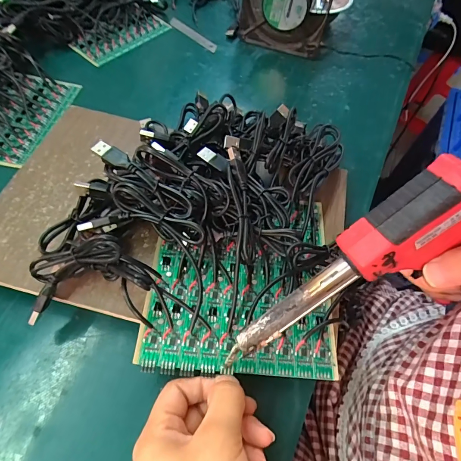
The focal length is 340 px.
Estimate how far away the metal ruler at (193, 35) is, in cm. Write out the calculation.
Opposite edges: (170, 20), (216, 50)
Actual span ≈ 8.2 cm
Span in the image = √((216 - 170)² + (50 - 20)²) = 55 px
Depth = focal length × actual span / span in the image = 340 × 8.2 / 55 = 50.7 cm
